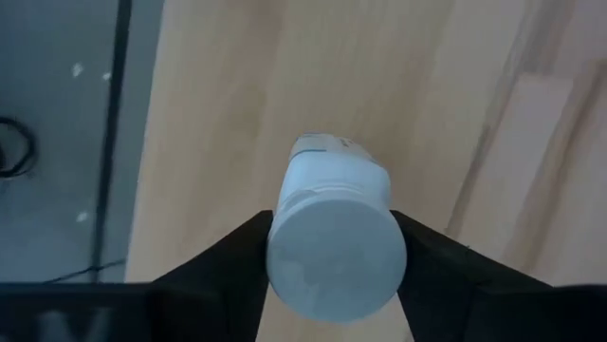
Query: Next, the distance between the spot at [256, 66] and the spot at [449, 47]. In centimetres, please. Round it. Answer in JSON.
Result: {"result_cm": 10}
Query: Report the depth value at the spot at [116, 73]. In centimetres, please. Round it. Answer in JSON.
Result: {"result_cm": 133}
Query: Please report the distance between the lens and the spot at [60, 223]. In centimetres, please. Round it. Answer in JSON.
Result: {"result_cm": 155}
